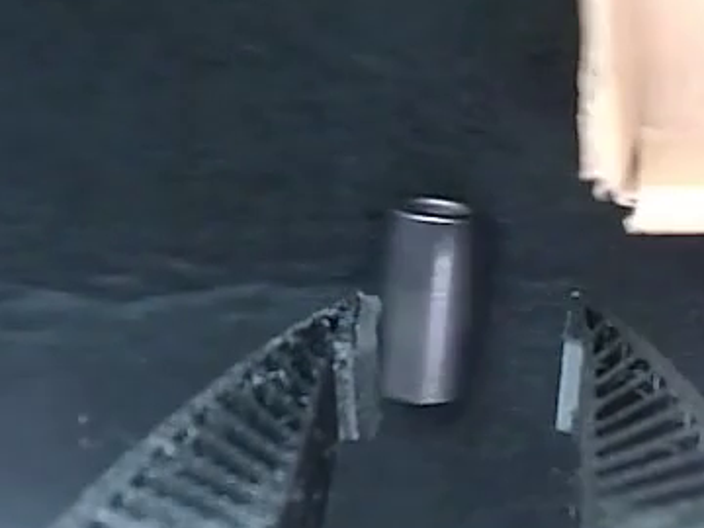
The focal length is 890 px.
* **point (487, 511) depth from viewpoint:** 20.2 centimeters
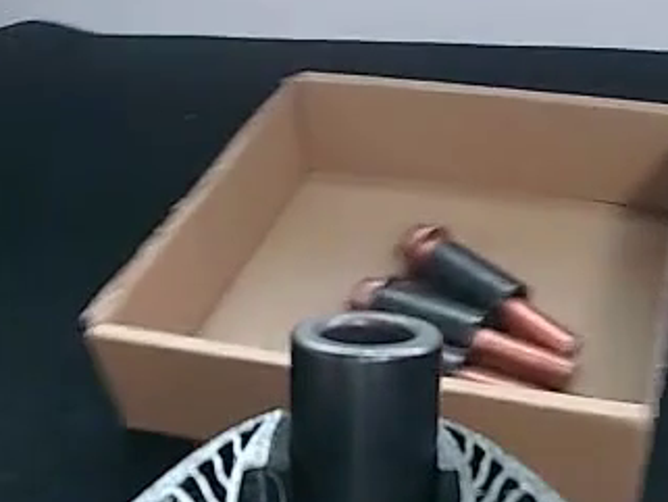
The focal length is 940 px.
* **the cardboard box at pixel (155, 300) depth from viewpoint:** 31.8 centimeters
